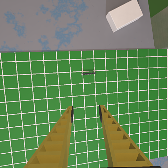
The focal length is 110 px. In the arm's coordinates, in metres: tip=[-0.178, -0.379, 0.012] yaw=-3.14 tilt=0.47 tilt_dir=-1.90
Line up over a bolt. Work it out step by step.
Bolt: at (88, 73)
Going straight down, the gripper lands at: (77, 94)
Error right in the image ≈ 0.023 m
Error up in the image ≈ 0.043 m
Image right, in the arm's axes = (cos(yaw), sin(yaw)) = (cos(-3.14), sin(-3.14)) = (-1.000, -0.002)
Image up, in the arm's axes = (-sin(yaw), cos(yaw)) = (0.002, -1.000)
Move = error right × image right + error up × image up = 0.023 × (-1.000, -0.002) + 0.043 × (0.002, -1.000) = (-0.023, -0.043) m
Goal = tip + move = (-0.178, -0.379) + (-0.023, -0.043) = (-0.201, -0.422) m
Distance to move = √((-0.023)² + (-0.043)²) = 0.049 m
Lined up to begin with (within 0.02 m)? 0.049 ≥ 0.02, so no
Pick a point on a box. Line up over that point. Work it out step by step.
Box: at (123, 15)
Going straight down, the gripper lands at: (77, 94)
Error right in the image ≈ 0.096 m
Error up in the image ≈ 0.157 m
Image right, in the arm's axes = (cos(yaw), sin(yaw)) = (cos(-3.14), sin(-3.14)) = (-1.000, -0.002)
Image up, in the arm's axes = (-sin(yaw), cos(yaw)) = (0.002, -1.000)
Move = error right × image right + error up × image up = 0.096 × (-1.000, -0.002) + 0.157 × (0.002, -1.000) = (-0.096, -0.157) m
Goal = tip + move = (-0.178, -0.379) + (-0.096, -0.157) = (-0.274, -0.536) m
Distance to move = √((-0.096)² + (-0.157)²) = 0.184 m
Lined up to begin with (within 0.02 m)? 0.184 ≥ 0.02, so no
